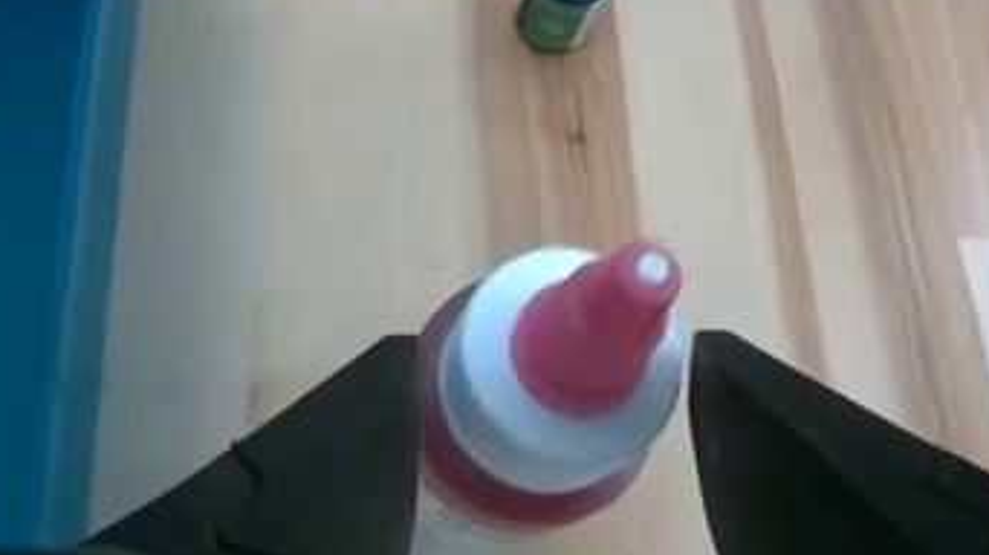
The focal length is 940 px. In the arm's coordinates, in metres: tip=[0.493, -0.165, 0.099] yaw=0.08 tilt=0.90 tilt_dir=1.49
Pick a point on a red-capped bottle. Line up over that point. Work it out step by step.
Red-capped bottle: at (550, 342)
Spot straight below the gripper: (564, 380)
Offset right in the picture ≈ -0.004 m
Offset up in the picture ≈ -0.001 m
Picture right, in the arm's axes = (cos(yaw), sin(yaw)) = (cos(0.08), sin(0.08)) = (0.997, 0.080)
Picture up, in the arm's axes = (-sin(yaw), cos(yaw)) = (-0.080, 0.997)
Move = offset right · picture right + offset up · picture up = -0.004 · (0.997, 0.080) + (-0.001) · (-0.080, 0.997) = (-0.004, -0.001) m
Goal = tip + move = (0.493, -0.165) + (-0.004, -0.001) = (0.489, -0.166) m
Length of the move = √((-0.004)² + (-0.001)²) = 0.004 m
Already lined up (within 0.02 m)? 0.004 < 0.02, so yes
